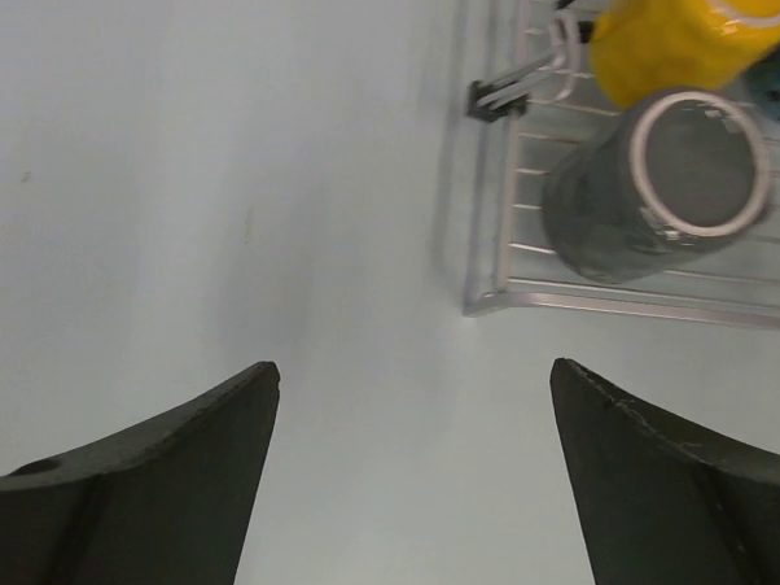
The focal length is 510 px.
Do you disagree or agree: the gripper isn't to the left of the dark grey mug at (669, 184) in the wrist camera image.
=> disagree
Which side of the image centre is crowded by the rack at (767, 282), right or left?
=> right
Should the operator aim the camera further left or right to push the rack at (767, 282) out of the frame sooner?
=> left
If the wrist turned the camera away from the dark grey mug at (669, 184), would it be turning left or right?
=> left
